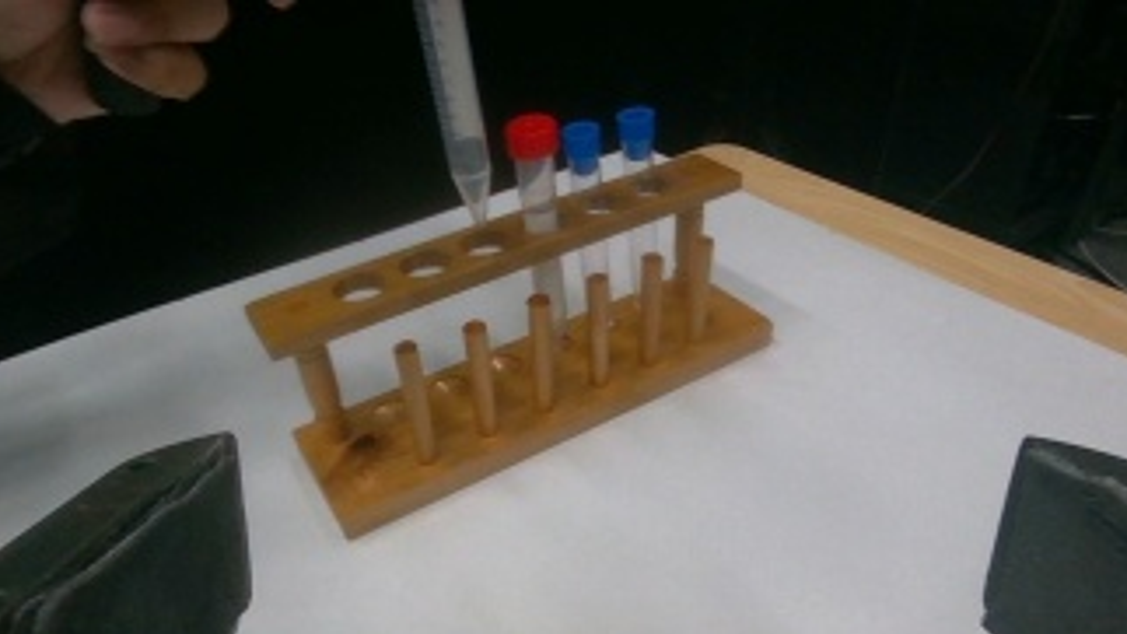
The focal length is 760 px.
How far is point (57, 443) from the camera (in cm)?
38.7
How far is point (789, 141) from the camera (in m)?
1.573
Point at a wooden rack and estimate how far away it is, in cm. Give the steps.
Position in the image: (400, 446)
Edges: (317, 414), (713, 264)
Apparent span = sqrt((713 - 317)^2 + (414 - 264)^2) = 423 px
True span ≈ 19.6 cm
Distance = focal length * true span / apparent span = 760 * 19.6 / 423 = 35.2 cm
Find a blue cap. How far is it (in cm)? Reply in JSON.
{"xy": [582, 131], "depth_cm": 33.4}
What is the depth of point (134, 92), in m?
0.292
